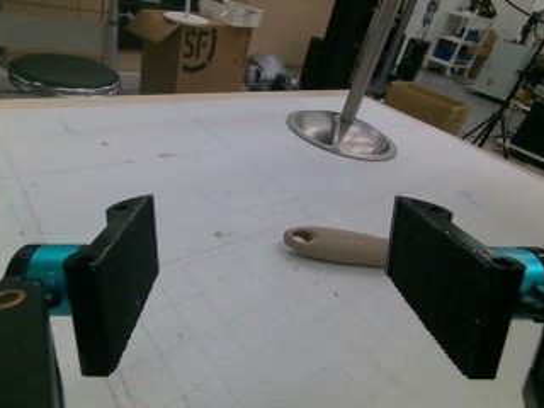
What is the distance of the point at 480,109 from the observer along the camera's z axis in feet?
12.103

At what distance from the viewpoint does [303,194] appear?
34.2 cm

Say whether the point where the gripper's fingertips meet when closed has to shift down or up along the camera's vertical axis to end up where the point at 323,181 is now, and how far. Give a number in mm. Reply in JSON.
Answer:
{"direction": "up", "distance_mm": 30}

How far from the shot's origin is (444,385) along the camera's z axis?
0.206 m

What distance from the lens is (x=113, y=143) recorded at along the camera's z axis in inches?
13.13

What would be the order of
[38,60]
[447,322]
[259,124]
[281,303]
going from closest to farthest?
[447,322] < [281,303] < [259,124] < [38,60]

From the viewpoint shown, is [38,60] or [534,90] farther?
[534,90]

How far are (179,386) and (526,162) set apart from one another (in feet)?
10.952

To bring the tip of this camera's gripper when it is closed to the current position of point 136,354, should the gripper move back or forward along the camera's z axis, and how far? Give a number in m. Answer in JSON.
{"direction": "forward", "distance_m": 0.057}

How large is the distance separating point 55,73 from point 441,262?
1230mm

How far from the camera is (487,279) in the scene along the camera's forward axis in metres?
0.071

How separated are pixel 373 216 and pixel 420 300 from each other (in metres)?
0.252

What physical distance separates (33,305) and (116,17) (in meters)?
2.028

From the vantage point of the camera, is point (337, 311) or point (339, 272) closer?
point (337, 311)

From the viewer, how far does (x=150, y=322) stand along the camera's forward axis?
7.40 inches

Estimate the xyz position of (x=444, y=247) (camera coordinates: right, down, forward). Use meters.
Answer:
(0.037, 0.009, 0.083)

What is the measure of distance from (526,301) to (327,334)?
14.8 cm

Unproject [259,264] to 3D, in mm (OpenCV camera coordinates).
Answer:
(-9, 40, 248)

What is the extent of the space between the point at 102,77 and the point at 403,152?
979 millimetres

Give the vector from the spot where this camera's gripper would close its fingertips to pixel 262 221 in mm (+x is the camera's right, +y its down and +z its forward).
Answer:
(-7, 7, 176)

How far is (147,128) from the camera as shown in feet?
1.239

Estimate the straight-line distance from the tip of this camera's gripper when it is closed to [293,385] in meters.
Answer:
0.106

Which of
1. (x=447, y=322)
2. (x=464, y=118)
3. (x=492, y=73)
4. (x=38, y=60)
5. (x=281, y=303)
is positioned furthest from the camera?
(x=492, y=73)

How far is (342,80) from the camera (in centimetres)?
246.6

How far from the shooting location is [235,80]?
204.6 cm

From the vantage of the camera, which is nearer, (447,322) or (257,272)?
(447,322)

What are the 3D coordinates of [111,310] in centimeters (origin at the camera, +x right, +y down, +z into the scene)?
(-3.2, 2.1, 7.0)
